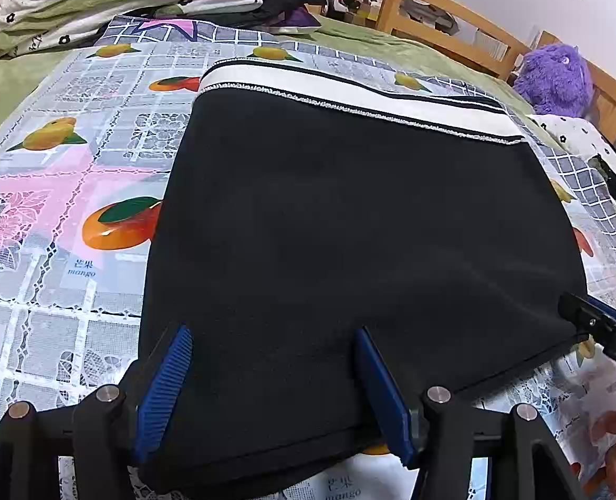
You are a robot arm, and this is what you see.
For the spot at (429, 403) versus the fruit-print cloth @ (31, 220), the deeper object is the fruit-print cloth @ (31, 220).
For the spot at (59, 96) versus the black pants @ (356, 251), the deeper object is the spot at (59, 96).
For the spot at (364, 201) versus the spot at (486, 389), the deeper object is the spot at (364, 201).
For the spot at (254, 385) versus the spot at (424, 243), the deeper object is the spot at (424, 243).
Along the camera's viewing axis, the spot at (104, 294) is 140 mm out.
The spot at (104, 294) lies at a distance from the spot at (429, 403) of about 151 mm.
